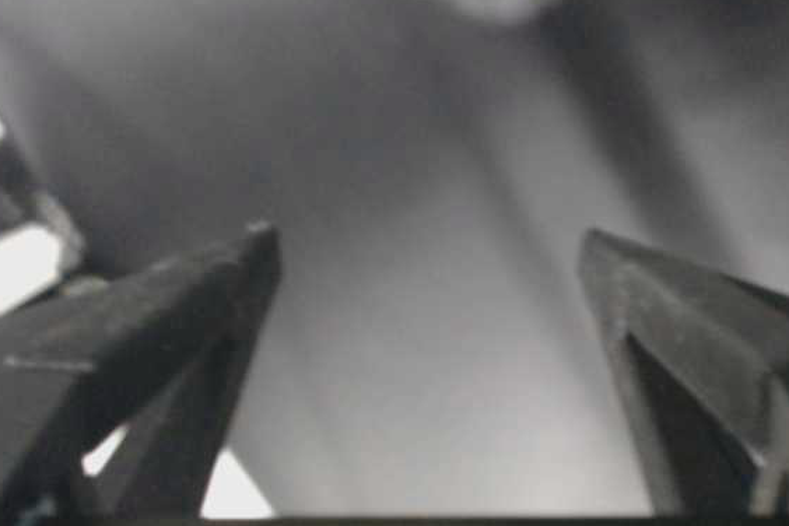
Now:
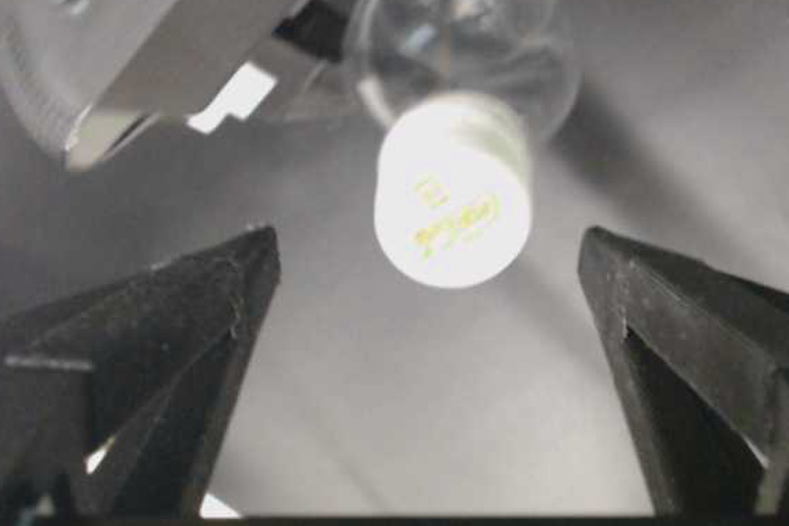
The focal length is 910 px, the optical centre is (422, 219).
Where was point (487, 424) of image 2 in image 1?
[455, 388]
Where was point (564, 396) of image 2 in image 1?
[535, 379]
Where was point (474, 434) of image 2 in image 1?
[441, 395]
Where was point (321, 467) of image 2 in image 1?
[290, 389]
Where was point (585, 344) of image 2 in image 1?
[568, 327]
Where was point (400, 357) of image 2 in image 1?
[393, 291]
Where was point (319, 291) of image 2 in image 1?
[338, 202]
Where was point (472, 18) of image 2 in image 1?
out of view
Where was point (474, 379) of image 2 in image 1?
[455, 335]
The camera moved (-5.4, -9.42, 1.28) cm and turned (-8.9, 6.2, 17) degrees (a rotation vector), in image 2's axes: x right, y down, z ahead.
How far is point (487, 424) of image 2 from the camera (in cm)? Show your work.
In image 1: (455, 388)
Lens distortion: small
Without the rotation = (455, 388) rotated by (8.9, -6.2, -17) degrees = (384, 244)
Shift in y = 244 - 424 = -180 px
Pixels from centre = 244 - 219 = 25 px
Depth = (focal length × move down - pixels from centre × move ahead) / shift = (910 × (-9.42) - 25 × 1.28) / (-180) = (-8572.2 - 32) / (-180) = -8604.2 / (-180) = 47.8 cm
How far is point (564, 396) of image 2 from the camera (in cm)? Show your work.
In image 1: (535, 379)
Lens distortion: small
Without the rotation = (535, 379) rotated by (8.9, -6.2, -17) degrees = (457, 212)
Shift in y = 212 - 396 = -184 px
Pixels from centre = 212 - 219 = -7 px
Depth = (focal length × move down - pixels from centre × move ahead) / shift = (910 × (-9.42) - (-7) × 1.28) / (-184) = (-8572.2 - (-8.96)) / (-184) = -8563.24 / (-184) = 46.5 cm
